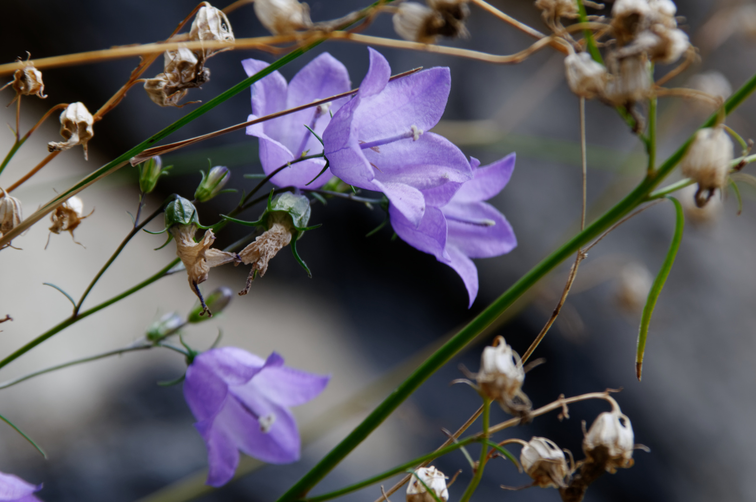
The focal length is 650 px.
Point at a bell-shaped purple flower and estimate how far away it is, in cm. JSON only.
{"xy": [395, 137], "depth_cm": 7.5}
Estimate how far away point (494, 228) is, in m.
0.087
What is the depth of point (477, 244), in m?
0.085
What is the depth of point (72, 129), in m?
0.065
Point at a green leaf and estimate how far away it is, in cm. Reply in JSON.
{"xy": [659, 286], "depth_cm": 6.2}
